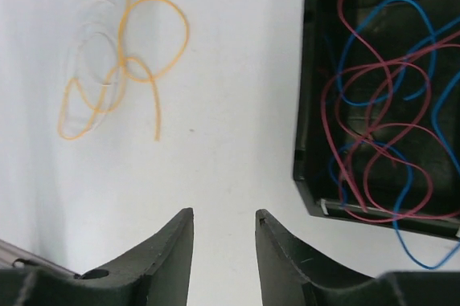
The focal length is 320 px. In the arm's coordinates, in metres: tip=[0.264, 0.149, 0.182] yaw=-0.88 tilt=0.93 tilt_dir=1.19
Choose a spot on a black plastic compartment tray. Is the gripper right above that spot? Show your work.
Black plastic compartment tray: at (396, 29)
Where the gripper would land: (296, 188)
Gap right in the picture: about 0.054 m
Gap up in the picture: about 0.119 m
Picture right, in the arm's axes = (cos(yaw), sin(yaw)) = (cos(-0.88), sin(-0.88)) = (0.637, -0.771)
Picture up, in the arm's axes = (-sin(yaw), cos(yaw)) = (0.771, 0.637)
Move = gap right * picture right + gap up * picture up = 0.054 * (0.637, -0.771) + 0.119 * (0.771, 0.637) = (0.126, 0.034) m
New position = tip + move = (0.264, 0.149) + (0.126, 0.034) = (0.390, 0.183) m
Length of the move = sqrt(0.126^2 + 0.034^2) = 0.131 m
Lined up (within 0.02 m)? 0.131 >= 0.02, so no
